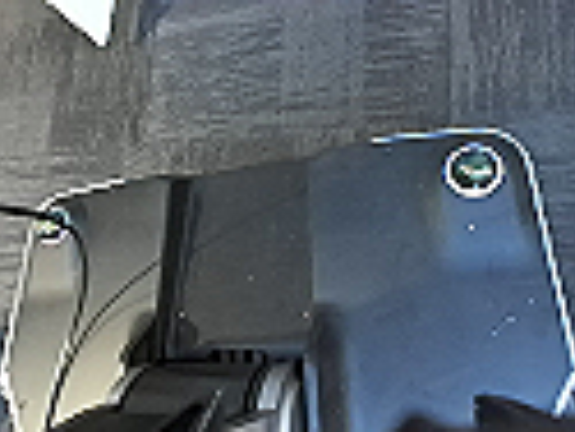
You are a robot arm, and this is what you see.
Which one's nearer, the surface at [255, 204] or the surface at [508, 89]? the surface at [255, 204]
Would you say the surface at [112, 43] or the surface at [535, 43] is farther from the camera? the surface at [112, 43]
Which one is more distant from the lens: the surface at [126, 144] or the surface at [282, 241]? the surface at [126, 144]
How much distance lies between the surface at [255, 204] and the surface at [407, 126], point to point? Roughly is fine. approximately 365 millimetres
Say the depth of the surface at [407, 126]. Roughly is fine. approximately 715 millimetres
